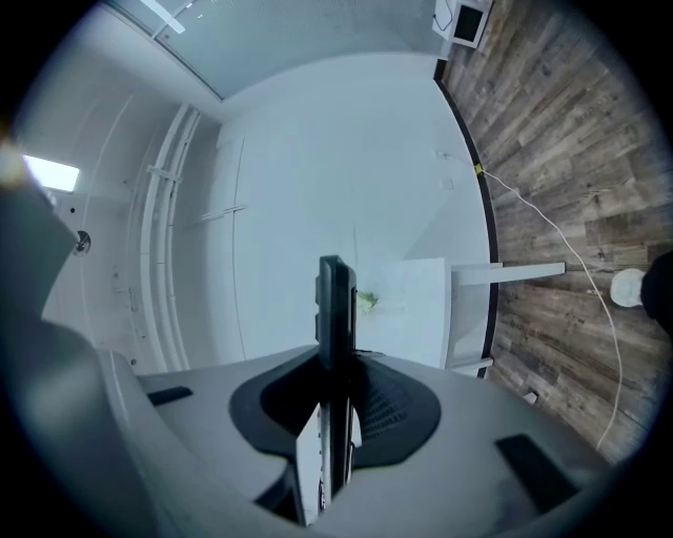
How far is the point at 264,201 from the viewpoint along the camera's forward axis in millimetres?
1308

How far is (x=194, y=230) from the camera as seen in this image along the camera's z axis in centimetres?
154.6

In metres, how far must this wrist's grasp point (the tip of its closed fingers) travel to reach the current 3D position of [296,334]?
1.30

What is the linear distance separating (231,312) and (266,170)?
143.7cm

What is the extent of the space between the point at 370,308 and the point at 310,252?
0.61 m

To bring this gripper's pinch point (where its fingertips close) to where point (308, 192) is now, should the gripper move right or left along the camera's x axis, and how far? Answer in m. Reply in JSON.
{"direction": "left", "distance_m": 0.228}

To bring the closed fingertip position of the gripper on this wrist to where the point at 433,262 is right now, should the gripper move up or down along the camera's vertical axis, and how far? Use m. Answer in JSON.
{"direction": "up", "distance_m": 0.071}

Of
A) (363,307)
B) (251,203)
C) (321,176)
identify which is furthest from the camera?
(251,203)

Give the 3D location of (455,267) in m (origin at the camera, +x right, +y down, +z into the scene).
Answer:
(0.402, 0.002, 0.467)

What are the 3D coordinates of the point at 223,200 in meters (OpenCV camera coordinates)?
(-1.232, -0.721, 1.429)

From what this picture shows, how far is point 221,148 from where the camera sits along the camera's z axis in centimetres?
148.2

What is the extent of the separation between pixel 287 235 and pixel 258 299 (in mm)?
633

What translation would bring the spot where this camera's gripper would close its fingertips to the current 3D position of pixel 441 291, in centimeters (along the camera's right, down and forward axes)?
(36.7, 3.3, 38.5)

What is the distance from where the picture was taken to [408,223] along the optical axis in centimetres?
106.9

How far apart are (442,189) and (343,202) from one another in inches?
30.46

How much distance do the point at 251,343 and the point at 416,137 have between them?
7.874ft

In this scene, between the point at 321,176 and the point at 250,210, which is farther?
the point at 250,210

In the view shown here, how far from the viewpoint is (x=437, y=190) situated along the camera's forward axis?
1.02 metres

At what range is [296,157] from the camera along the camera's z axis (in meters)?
1.25

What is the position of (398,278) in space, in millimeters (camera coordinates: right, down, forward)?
(430, 87, 1084)

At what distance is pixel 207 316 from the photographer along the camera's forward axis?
148.6 cm

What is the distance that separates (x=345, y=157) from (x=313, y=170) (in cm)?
28.6

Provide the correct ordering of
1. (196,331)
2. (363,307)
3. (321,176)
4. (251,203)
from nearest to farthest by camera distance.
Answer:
1. (363,307)
2. (321,176)
3. (251,203)
4. (196,331)

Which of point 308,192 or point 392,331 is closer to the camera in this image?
point 392,331

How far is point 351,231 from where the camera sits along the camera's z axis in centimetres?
115.0

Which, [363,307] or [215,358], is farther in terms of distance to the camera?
[215,358]

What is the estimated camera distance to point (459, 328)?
99.2 cm
